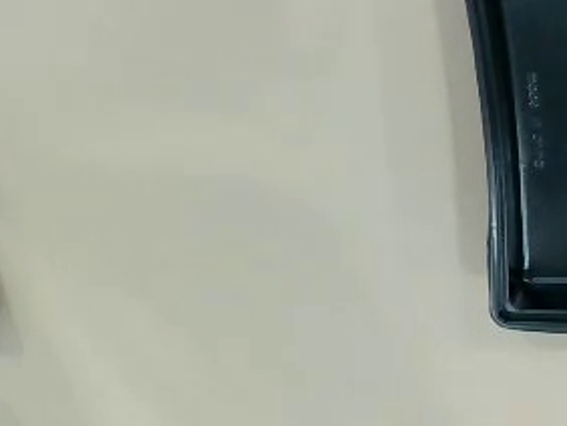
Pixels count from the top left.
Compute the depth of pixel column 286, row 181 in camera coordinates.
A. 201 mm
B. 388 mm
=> B. 388 mm
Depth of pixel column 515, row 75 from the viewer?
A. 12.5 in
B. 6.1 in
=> A. 12.5 in
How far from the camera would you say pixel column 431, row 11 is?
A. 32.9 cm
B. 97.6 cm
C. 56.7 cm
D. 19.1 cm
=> A. 32.9 cm
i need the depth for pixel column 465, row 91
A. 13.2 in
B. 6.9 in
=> A. 13.2 in
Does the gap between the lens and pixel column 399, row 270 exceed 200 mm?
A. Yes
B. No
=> A. Yes
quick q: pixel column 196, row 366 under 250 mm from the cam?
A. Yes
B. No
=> B. No
